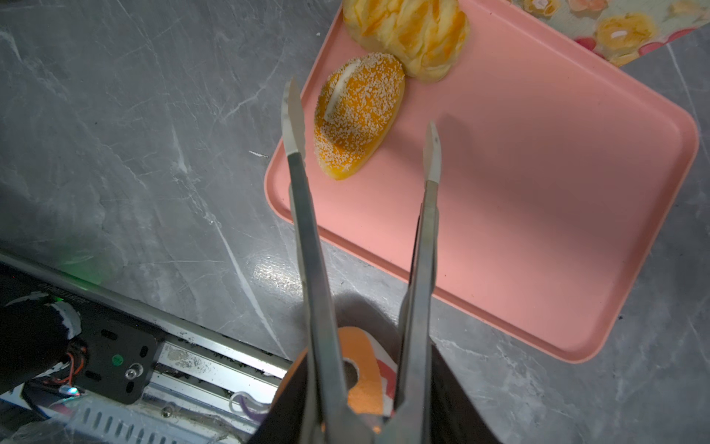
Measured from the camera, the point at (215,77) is 24.3 cm away.
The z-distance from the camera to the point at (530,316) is 26.6 cm.
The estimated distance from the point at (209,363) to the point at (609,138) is 46.6 cm.
